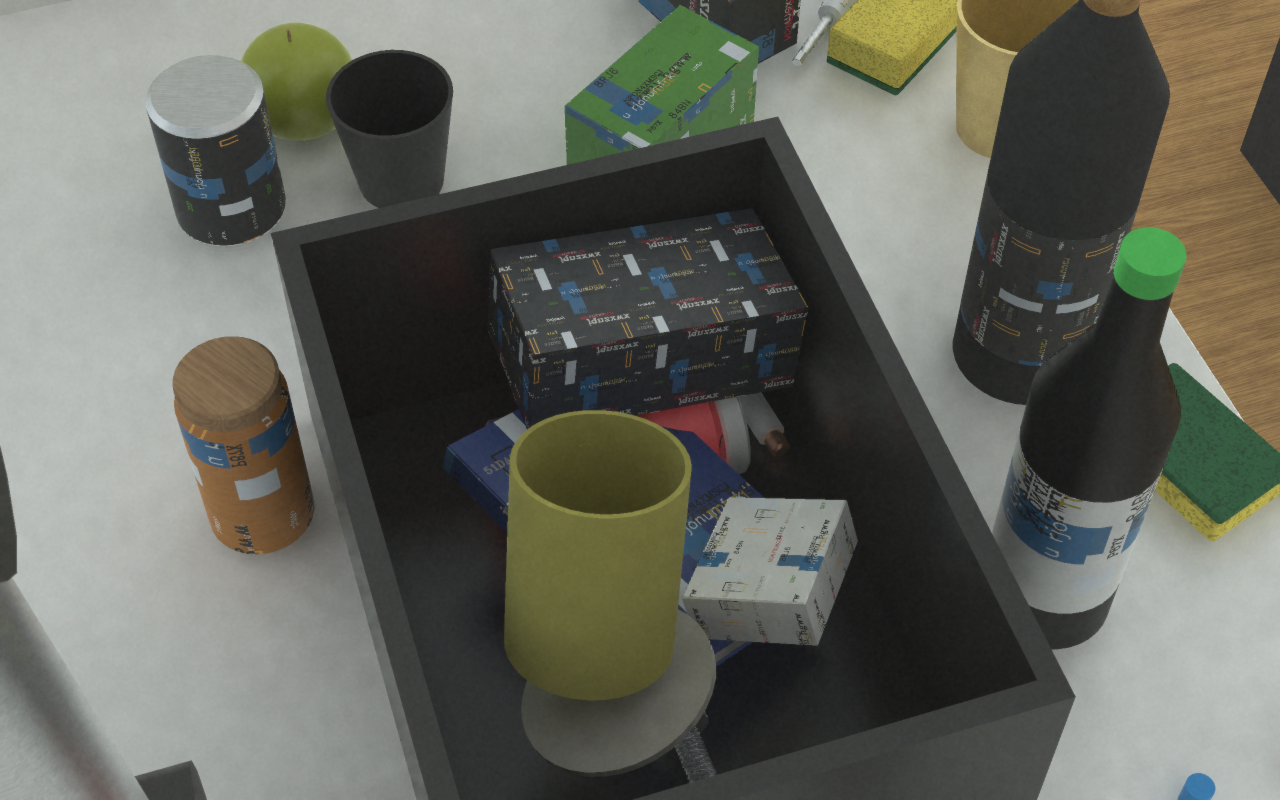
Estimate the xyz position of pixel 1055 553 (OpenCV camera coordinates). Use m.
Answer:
(0.222, 0.082, 1.045)

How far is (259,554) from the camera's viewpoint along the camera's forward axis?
1.158m

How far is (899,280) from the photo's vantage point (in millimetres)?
1288

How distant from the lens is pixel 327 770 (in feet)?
3.522

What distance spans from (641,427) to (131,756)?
1.171 ft

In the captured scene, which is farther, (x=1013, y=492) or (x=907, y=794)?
(x=1013, y=492)

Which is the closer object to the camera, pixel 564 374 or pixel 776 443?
pixel 564 374

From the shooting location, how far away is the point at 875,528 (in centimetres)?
110.9

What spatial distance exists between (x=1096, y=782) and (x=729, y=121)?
51.9 cm

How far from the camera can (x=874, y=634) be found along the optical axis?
1.123 m

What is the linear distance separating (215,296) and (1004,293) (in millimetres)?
508

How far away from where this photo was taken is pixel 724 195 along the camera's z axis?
115.9cm

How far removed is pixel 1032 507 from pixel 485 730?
12.75 inches

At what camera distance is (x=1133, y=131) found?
1042mm

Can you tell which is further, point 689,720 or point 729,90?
point 729,90

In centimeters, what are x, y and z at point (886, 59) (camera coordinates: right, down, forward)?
(17.3, -23.9, 137.2)

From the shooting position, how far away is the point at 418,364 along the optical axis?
3.912 feet
